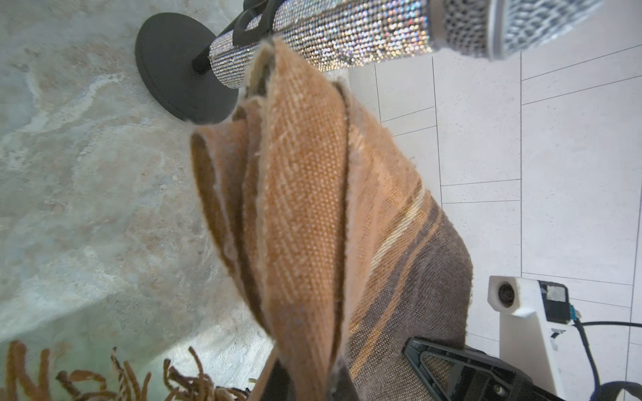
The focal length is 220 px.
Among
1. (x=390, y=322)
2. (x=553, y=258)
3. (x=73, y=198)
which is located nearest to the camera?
(x=390, y=322)

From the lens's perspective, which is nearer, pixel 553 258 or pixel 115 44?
pixel 115 44

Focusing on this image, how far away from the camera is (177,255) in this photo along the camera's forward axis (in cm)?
25.6

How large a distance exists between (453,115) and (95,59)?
57.7cm

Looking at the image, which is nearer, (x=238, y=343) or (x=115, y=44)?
(x=115, y=44)

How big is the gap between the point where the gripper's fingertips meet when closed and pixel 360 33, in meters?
0.121

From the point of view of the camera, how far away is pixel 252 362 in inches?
12.82

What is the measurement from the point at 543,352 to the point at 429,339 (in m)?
0.089

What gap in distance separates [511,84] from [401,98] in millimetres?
203

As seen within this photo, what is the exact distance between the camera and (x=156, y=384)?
6.1cm

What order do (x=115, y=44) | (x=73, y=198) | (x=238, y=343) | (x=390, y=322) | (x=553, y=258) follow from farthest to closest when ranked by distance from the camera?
(x=553, y=258) > (x=238, y=343) > (x=115, y=44) > (x=73, y=198) > (x=390, y=322)

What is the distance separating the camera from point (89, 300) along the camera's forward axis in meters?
0.203

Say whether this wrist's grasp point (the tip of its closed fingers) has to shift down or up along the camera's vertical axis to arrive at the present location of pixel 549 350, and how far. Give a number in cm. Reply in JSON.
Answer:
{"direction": "down", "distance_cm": 5.6}

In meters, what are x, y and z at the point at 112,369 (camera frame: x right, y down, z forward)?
(-0.194, 0.147, 0.214)

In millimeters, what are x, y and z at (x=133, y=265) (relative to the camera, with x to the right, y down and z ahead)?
(-184, 57, 227)

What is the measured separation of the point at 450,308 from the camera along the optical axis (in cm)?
19.3

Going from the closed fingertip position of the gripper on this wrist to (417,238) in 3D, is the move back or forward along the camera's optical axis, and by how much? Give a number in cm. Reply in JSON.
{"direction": "forward", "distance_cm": 6.9}

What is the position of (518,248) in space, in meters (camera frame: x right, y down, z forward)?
(0.422, 0.084, 0.464)

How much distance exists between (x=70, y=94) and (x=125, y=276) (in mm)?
161

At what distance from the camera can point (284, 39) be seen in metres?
0.125

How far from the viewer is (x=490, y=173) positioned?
0.465 meters

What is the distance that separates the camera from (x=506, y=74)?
1.370 ft

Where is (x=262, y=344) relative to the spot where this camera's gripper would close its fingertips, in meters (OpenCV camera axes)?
(-0.080, 0.146, 0.243)

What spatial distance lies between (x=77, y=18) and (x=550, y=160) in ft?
2.203

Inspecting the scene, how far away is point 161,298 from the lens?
0.244 metres

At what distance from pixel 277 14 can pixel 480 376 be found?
291 mm

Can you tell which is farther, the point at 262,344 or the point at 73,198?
the point at 262,344
